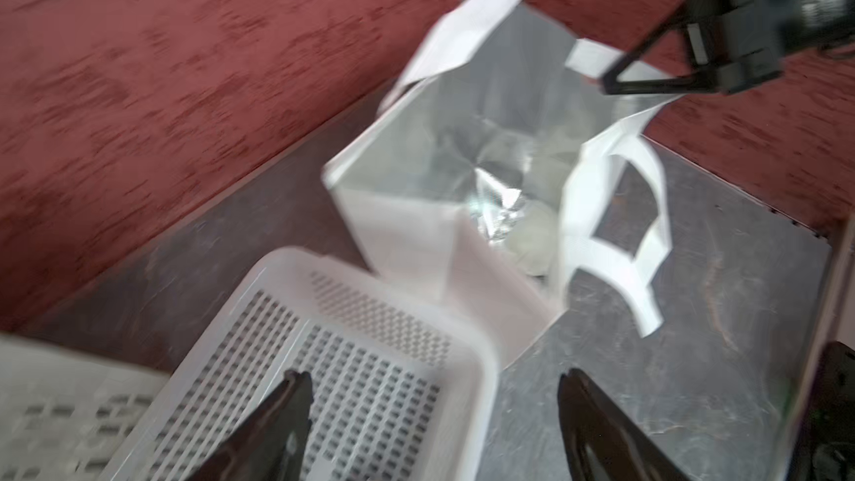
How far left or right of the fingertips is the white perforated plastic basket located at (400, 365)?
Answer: 4.0 centimetres to the left
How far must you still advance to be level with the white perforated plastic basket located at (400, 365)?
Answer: 20.5 centimetres
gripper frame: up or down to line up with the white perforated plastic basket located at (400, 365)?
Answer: down
